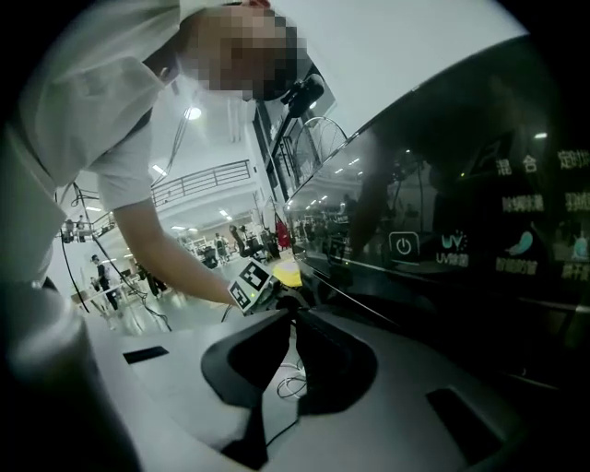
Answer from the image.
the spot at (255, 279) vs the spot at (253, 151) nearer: The spot at (255, 279)
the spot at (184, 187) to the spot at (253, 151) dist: 2.85 m
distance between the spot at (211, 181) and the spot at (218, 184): 0.33 m
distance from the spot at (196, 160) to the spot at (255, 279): 6.06 m
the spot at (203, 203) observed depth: 4.48 m
